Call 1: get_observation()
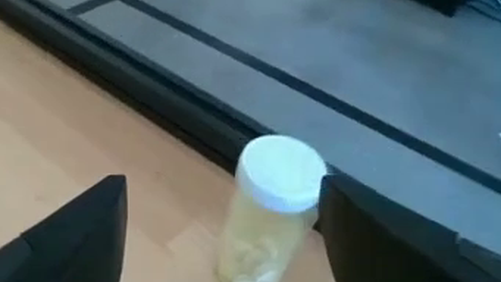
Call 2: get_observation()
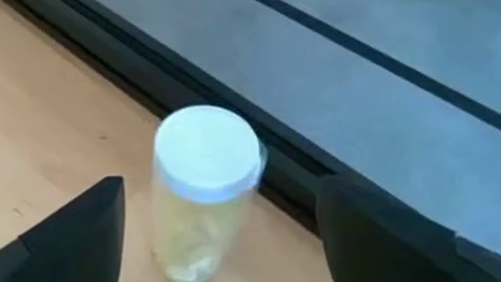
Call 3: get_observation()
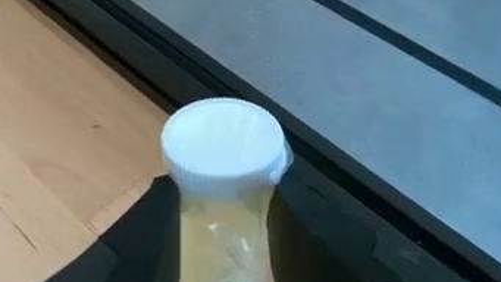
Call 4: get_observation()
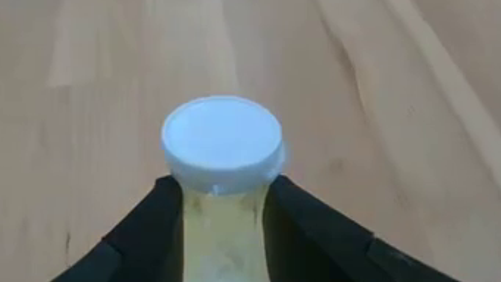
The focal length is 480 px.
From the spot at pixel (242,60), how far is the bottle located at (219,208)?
around 0.137 metres
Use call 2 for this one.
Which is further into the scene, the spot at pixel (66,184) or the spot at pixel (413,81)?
the spot at pixel (413,81)
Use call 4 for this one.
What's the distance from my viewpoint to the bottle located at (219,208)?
around 0.107 metres
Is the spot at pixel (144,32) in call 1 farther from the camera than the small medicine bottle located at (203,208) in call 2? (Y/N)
Y
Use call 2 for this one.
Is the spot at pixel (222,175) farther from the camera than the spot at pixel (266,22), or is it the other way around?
the spot at pixel (266,22)
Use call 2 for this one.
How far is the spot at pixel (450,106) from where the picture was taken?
around 1.516 metres
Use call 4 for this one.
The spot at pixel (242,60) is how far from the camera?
around 0.232 metres
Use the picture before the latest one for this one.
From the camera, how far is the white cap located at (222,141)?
around 0.104 metres
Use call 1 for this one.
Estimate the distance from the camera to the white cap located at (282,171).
around 0.149 metres
